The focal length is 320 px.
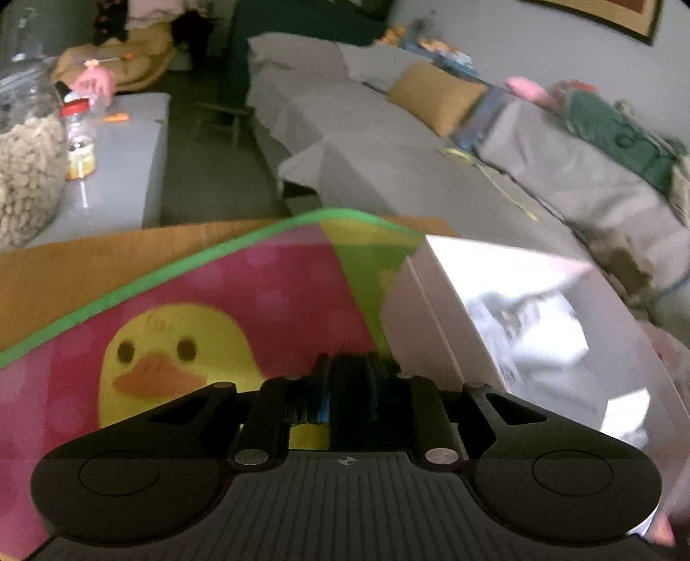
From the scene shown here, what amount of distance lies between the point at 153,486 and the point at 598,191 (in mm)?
1002

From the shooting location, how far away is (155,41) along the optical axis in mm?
1174

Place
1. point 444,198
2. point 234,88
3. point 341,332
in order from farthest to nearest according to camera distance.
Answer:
1. point 234,88
2. point 444,198
3. point 341,332

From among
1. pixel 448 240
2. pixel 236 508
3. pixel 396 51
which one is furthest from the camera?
pixel 396 51

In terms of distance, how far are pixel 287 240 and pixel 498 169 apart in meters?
0.959

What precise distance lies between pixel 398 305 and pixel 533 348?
9.9cm

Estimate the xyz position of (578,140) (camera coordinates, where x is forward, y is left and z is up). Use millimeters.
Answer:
(688, -679, 420)

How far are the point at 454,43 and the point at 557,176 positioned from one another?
101.6 cm

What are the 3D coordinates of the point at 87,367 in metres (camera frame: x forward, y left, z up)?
(0.124, 0.133, -0.043)

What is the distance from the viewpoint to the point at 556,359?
0.182 metres

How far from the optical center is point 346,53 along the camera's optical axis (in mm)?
1478

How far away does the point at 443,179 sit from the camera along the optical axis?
67.9 centimetres

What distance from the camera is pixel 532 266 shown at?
0.662 feet

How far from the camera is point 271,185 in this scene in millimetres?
1317

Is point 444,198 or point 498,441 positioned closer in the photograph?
point 498,441

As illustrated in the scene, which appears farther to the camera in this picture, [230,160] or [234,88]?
[234,88]

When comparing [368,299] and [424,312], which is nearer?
[424,312]

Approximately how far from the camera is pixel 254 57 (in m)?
1.389

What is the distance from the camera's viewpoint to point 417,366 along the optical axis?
0.530 feet

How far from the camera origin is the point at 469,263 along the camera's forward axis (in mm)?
181

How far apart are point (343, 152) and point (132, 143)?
493 mm

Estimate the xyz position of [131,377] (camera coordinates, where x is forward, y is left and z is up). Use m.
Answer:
(0.131, 0.107, -0.046)

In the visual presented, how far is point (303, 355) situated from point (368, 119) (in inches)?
37.19
